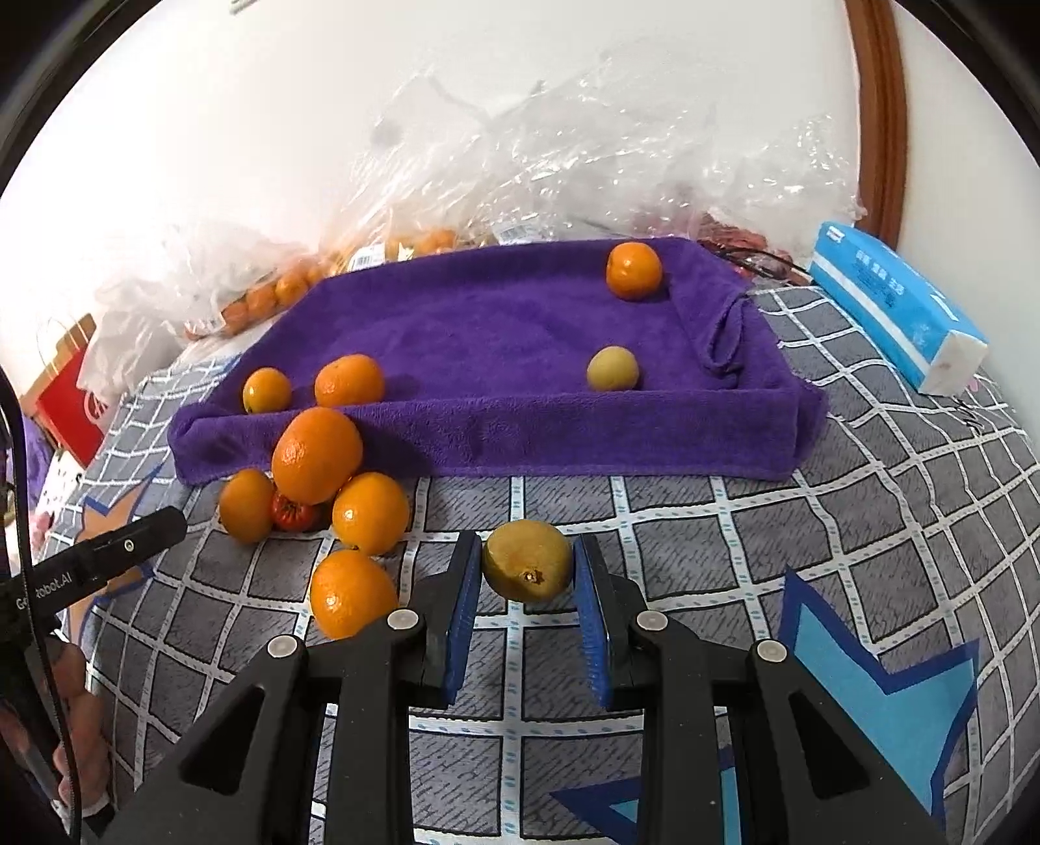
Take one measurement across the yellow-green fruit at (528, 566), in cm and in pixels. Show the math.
True size ≈ 2.4 cm
Edge pixels: (528, 519), (528, 602)
Apparent size = 602 − 519 = 83 px
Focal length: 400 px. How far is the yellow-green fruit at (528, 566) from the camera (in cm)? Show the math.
Distance = focal length × true size ÷ apparent size = 400 × 2.4 ÷ 83 = 11.6 cm
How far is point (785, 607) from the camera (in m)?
0.111
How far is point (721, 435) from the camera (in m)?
0.145
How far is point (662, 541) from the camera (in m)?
0.139
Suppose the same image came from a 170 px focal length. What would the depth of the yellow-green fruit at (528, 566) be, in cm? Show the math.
Distance = focal length × true size ÷ apparent size = 170 × 2.4 ÷ 83 = 4.9 cm
